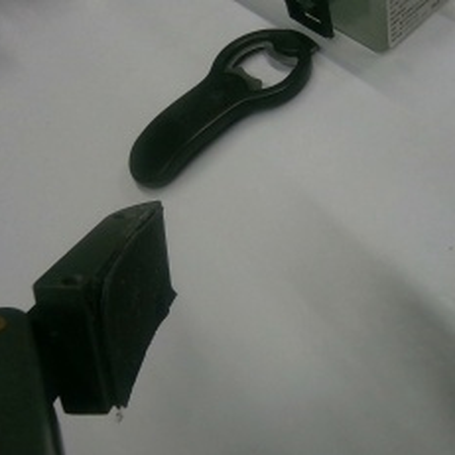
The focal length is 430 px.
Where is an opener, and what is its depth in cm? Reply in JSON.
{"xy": [211, 97], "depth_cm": 18.5}
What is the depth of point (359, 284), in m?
0.142
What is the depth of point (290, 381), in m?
0.133
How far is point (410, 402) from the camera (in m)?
0.122
